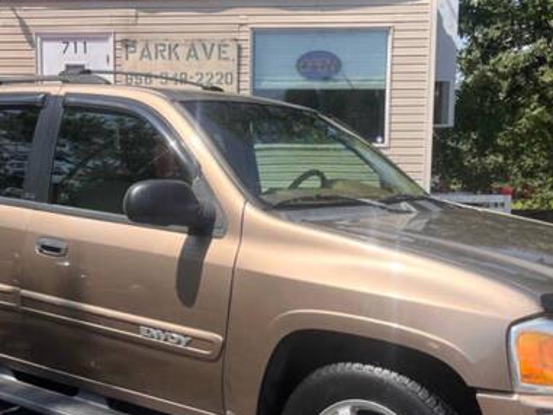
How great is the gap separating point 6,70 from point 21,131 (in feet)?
23.5

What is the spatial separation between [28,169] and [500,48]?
14.1 m

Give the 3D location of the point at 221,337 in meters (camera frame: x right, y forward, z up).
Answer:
(-0.22, 3.34, -0.53)

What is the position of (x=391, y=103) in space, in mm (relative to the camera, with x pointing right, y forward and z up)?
(1413, 10251, 1275)

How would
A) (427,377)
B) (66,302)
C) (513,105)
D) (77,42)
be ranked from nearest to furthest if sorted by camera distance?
(427,377) → (66,302) → (77,42) → (513,105)

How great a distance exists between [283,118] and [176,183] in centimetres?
111

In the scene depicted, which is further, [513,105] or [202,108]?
[513,105]

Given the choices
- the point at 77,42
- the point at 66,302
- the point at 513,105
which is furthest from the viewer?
the point at 513,105

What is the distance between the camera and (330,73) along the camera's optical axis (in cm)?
1028

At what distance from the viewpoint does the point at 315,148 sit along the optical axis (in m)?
4.37

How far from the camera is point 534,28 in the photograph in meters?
16.4

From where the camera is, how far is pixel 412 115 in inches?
404

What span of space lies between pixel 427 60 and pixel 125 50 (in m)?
3.78

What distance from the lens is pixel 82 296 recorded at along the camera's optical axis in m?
3.77

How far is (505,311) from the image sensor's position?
2715 millimetres

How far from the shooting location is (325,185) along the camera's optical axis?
3.96 meters

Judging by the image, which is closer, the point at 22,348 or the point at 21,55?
the point at 22,348

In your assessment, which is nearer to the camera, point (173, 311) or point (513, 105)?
point (173, 311)

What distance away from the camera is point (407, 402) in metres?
2.87

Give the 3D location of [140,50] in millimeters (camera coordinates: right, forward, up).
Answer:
(-1733, 10592, 1995)

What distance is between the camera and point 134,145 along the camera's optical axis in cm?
388

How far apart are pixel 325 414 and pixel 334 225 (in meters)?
0.74

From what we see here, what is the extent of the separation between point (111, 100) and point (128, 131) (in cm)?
19
